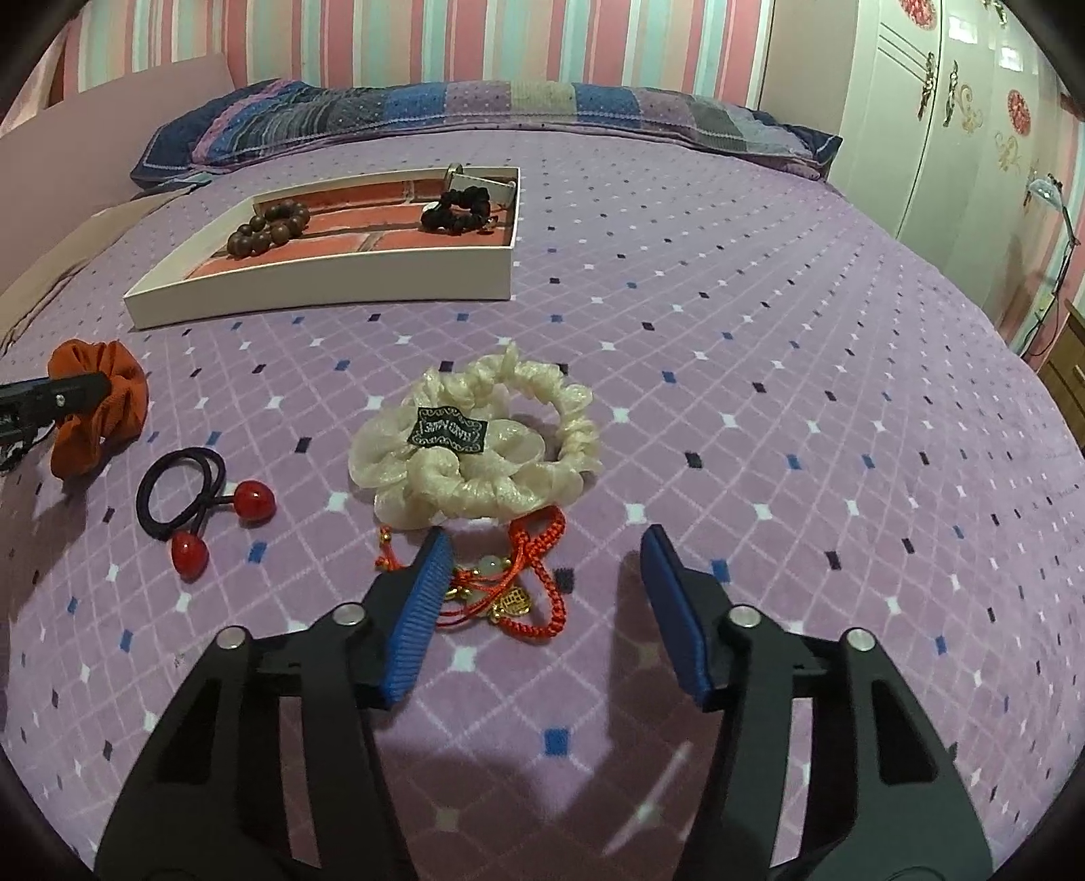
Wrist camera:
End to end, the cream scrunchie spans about 8.6 centimeters.
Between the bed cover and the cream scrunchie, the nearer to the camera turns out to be the cream scrunchie.
